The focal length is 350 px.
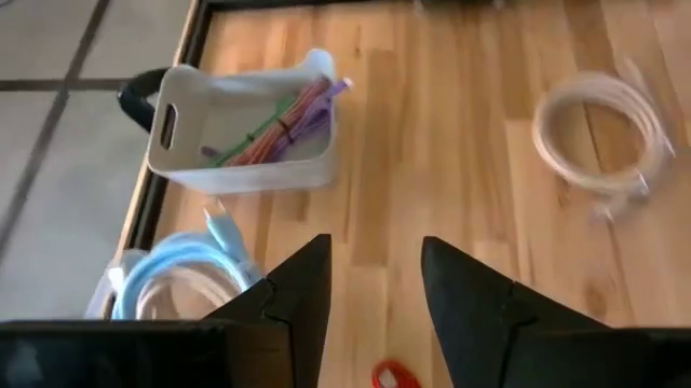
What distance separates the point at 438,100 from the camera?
16.87 inches

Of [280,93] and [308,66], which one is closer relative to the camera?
[308,66]

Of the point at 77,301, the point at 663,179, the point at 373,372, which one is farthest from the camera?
the point at 77,301

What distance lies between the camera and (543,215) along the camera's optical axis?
14.30 inches

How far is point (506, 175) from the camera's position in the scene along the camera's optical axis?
384 millimetres

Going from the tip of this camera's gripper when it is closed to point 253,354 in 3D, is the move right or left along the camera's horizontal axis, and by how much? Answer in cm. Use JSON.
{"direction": "left", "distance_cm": 2.2}

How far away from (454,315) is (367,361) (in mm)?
286

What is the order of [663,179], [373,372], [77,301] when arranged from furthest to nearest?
[77,301] > [663,179] > [373,372]

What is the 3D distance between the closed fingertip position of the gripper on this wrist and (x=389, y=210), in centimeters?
27.9

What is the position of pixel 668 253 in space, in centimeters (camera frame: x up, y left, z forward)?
(-5.5, -31.1, 33.5)

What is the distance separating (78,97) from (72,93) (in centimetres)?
4.8

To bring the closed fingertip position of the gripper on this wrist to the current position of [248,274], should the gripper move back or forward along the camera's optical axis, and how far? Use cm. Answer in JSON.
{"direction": "forward", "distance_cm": 15.0}

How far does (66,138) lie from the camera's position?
1.615 m

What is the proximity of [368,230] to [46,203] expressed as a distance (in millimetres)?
1732

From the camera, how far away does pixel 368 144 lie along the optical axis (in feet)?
1.374

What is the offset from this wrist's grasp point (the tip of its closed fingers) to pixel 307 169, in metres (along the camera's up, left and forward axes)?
(0.047, 0.051, 0.245)

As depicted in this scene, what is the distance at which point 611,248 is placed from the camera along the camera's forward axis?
343 millimetres

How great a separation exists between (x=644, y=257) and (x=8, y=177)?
87.44 inches

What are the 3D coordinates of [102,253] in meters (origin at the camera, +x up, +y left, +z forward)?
(-0.225, 0.973, 1.370)

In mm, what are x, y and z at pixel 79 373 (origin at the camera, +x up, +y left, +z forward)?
(-18, 28, 36)

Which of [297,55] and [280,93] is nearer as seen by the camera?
[280,93]

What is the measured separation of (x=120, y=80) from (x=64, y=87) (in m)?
0.310

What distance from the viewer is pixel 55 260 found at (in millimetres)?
1385

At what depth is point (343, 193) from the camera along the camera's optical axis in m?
0.400

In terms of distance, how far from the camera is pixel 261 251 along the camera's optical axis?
388 mm

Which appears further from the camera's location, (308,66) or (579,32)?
(579,32)

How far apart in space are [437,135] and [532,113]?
0.113 metres
